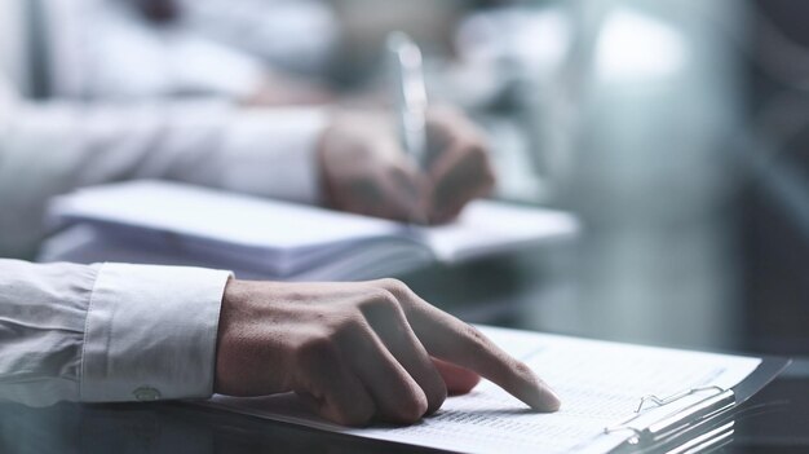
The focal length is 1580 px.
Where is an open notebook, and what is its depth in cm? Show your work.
Pixel: (277, 232)
Endpoints: (52, 224), (571, 236)
Apparent size = √((571 - 52)² + (236 - 224)²) = 519 px
True size ≈ 34.3 cm
Depth = focal length · true size / apparent size = 1580 · 34.3 / 519 = 104.4 cm
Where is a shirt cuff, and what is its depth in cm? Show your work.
Pixel: (151, 333)
Endpoints: (85, 401), (212, 270)
Apparent size = √((212 - 85)² + (401 - 270)²) = 182 px
True size ≈ 9.2 cm
Depth = focal length · true size / apparent size = 1580 · 9.2 / 182 = 79.9 cm
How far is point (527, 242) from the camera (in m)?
1.16
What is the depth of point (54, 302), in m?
0.81
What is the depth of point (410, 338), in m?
0.77
